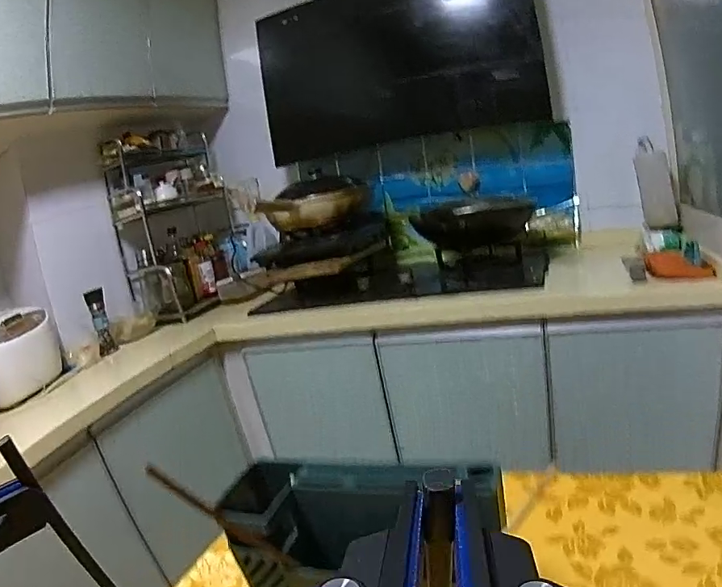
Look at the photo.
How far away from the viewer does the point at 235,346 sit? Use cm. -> 123.7 cm
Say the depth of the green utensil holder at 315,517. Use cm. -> 35.3 cm
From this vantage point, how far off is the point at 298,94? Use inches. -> 57.2 in
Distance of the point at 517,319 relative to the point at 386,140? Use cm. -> 70.7 cm
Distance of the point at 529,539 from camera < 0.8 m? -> yes
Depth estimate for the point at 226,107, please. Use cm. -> 168.5 cm
